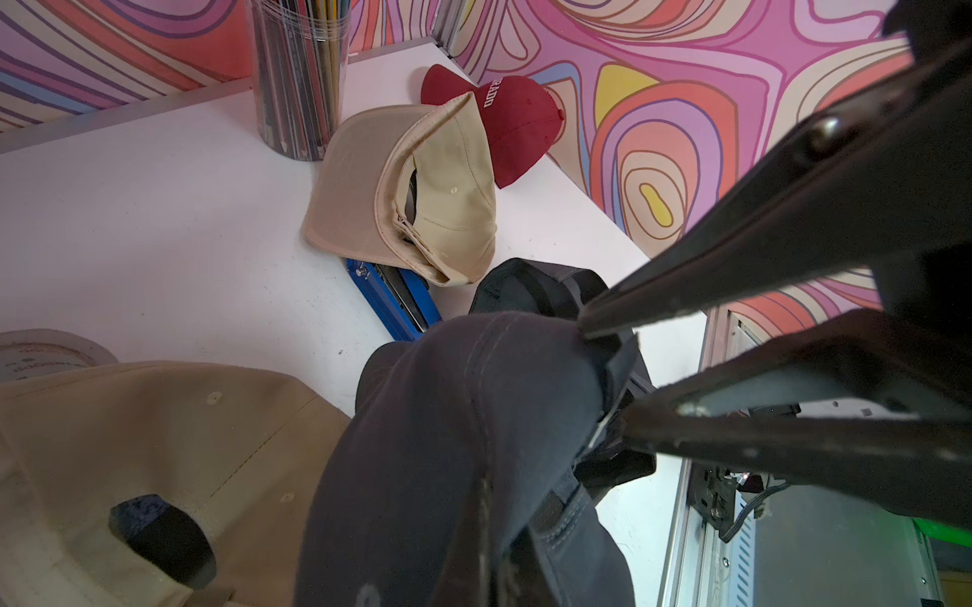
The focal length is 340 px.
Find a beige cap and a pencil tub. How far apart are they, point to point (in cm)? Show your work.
Beige cap: at (396, 142), depth: about 37.4 cm
Pencil tub: at (298, 30), depth: about 28.8 cm
Difference in the image plane: about 7.9 cm
Depth difference = 37.4 - 28.8 = 8.6 cm
Straight-line distance = sqrt(difference in the image plane^2 + depth difference^2) = sqrt(7.9^2 + 8.6^2) = 11.7 cm
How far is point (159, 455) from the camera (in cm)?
20.8
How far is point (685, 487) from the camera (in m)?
0.432
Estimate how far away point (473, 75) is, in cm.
70.7
